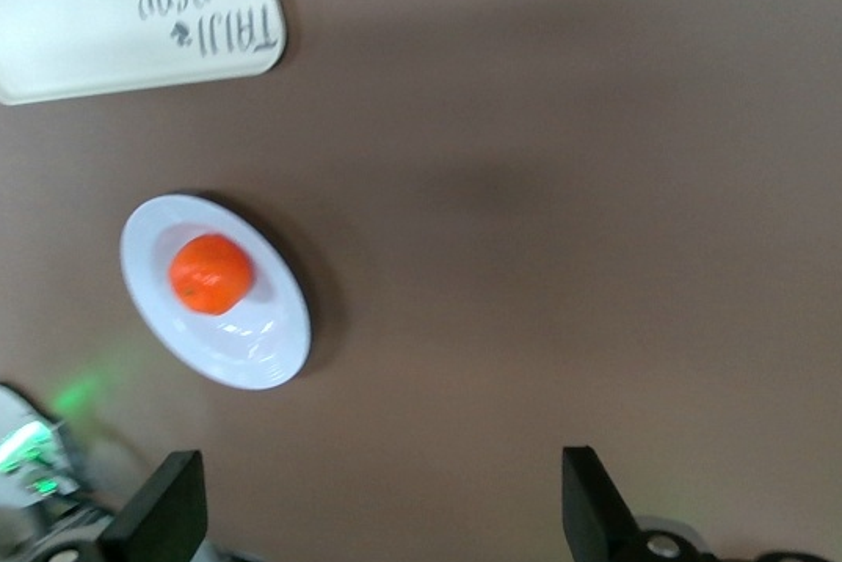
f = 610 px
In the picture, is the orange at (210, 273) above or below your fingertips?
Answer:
Above
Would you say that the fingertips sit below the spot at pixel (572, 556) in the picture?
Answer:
No
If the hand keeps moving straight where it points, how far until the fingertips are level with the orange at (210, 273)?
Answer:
0.38 metres
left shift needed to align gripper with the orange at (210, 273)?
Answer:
Yes
